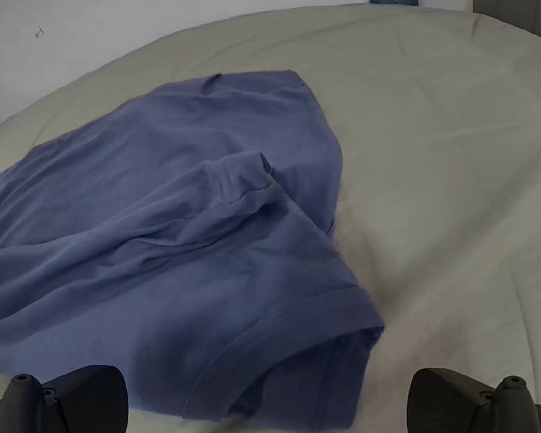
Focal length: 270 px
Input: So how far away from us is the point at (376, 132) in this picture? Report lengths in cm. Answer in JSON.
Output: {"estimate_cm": 21.0}
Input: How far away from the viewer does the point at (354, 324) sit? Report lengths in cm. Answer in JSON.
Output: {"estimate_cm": 14.5}
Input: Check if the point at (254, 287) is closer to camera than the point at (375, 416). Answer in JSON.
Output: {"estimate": false}
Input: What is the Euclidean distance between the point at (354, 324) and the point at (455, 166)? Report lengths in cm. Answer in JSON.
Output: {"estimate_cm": 13.7}
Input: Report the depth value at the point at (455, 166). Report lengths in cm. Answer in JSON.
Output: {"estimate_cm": 17.3}
